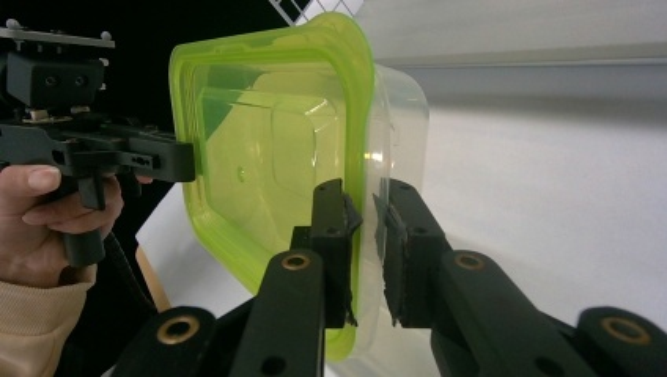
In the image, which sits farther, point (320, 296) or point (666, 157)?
point (666, 157)

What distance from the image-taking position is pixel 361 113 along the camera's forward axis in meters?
0.09

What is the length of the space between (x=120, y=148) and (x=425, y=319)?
7.65 inches

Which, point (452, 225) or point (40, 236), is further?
point (40, 236)

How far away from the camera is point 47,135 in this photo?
0.605 ft

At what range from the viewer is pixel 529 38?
0.22m

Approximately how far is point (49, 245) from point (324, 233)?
259 mm

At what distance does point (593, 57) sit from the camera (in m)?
0.19

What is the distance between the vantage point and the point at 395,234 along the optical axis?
85mm

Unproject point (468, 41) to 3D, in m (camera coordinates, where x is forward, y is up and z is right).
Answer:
(0.250, 0.109, 0.100)

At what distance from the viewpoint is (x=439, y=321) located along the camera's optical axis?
7.3cm

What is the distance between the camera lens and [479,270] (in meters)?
0.07

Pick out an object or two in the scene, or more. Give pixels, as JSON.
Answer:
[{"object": "lid", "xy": [260, 157]}]

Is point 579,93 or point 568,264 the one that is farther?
point 579,93

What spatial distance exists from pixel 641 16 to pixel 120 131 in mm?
303

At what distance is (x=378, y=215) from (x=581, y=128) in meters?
0.15

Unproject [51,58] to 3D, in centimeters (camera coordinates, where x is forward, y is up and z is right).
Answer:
(20.9, 8.1, -17.3)

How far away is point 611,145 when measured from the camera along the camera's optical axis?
0.17m
